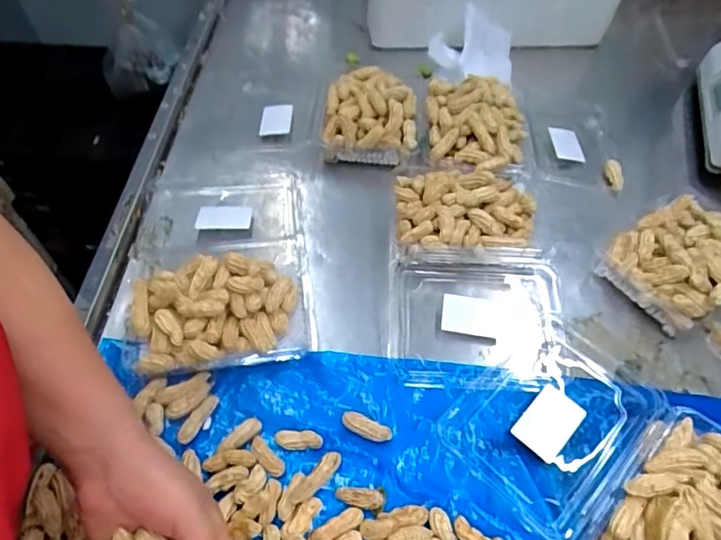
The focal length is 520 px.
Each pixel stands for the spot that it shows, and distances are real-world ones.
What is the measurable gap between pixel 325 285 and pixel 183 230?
0.561ft

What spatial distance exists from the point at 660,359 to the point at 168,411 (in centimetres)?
46.8

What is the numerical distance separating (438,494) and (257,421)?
163 millimetres

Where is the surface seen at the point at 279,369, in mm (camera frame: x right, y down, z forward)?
(-76, 92, 482)

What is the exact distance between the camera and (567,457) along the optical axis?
0.444m

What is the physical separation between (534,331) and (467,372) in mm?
83

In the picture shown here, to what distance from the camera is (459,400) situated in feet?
1.511

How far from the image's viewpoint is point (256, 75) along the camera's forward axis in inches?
31.01

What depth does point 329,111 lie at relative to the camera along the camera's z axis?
662 mm

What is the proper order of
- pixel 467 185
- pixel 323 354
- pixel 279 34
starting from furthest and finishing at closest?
1. pixel 279 34
2. pixel 467 185
3. pixel 323 354

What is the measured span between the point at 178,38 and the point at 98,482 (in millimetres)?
933

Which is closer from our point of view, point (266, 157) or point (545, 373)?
point (545, 373)

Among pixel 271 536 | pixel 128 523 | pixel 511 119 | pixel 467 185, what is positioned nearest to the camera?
pixel 128 523

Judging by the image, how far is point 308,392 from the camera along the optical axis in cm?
47.0

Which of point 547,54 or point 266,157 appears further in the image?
point 547,54

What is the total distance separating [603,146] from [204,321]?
56.1 centimetres

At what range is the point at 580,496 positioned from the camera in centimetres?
41.1

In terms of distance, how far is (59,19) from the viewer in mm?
1102

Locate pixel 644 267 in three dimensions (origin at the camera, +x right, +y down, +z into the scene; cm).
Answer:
(28.5, -0.3, 51.9)

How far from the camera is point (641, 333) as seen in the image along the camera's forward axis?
51.8 centimetres

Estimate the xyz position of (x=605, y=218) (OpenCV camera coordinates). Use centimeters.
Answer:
(29.7, -6.2, 62.6)

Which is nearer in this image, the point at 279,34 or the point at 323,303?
the point at 323,303

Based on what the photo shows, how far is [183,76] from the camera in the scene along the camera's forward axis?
705 millimetres
